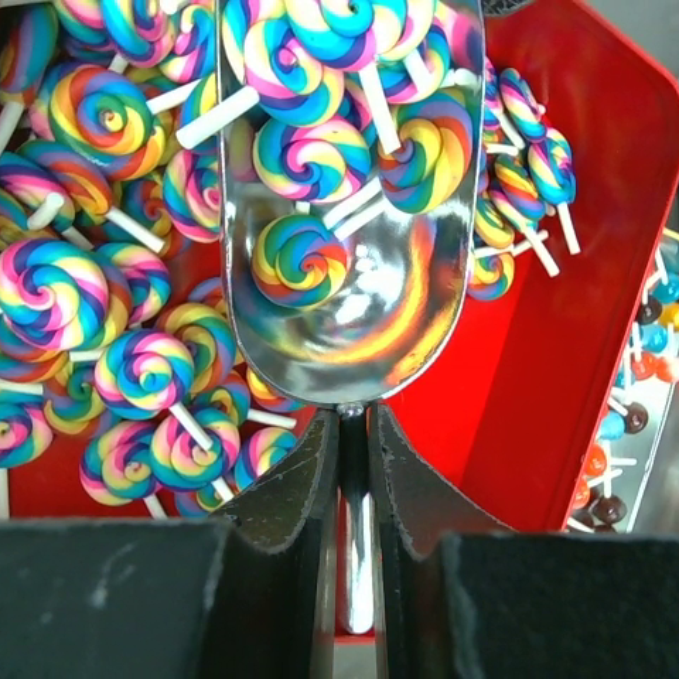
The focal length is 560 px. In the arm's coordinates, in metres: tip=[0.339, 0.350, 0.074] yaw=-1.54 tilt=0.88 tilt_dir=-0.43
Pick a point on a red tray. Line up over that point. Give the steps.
Red tray: at (584, 285)
Going straight down, the gripper lands at: (302, 393)
Offset right in the image ≈ 0.094 m
Offset up in the image ≈ 0.036 m
Image right, in the arm's axes = (cos(yaw), sin(yaw)) = (cos(-1.54), sin(-1.54)) = (0.031, -1.000)
Image up, in the arm's axes = (-sin(yaw), cos(yaw)) = (1.000, 0.031)
Move = offset right * image right + offset up * image up = 0.094 * (0.031, -1.000) + 0.036 * (1.000, 0.031) = (0.039, -0.093) m
New position = tip + move = (0.339, 0.350) + (0.039, -0.093) = (0.378, 0.257) m
Distance to move = sqrt(0.039^2 + (-0.093)^2) = 0.101 m
Lined up before the move (within 0.02 m)? 0.101 >= 0.02, so no
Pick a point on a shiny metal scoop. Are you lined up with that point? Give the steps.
Shiny metal scoop: at (358, 326)
Going straight down, the gripper lands at: (302, 393)
Offset right in the image ≈ -0.006 m (measured in the arm's xy plane; from this camera angle, the point appears right of the landing spot)
Offset up in the image ≈ 0.025 m
Image right, in the arm's axes = (cos(yaw), sin(yaw)) = (cos(-1.54), sin(-1.54)) = (0.031, -1.000)
Image up, in the arm's axes = (-sin(yaw), cos(yaw)) = (1.000, 0.031)
Move = offset right * image right + offset up * image up = -0.006 * (0.031, -1.000) + 0.025 * (1.000, 0.031) = (0.025, 0.007) m
New position = tip + move = (0.339, 0.350) + (0.025, 0.007) = (0.364, 0.357) m
Distance to move = sqrt(0.025^2 + 0.007^2) = 0.026 m
Lined up (within 0.02 m)? 0.026 >= 0.02, so no
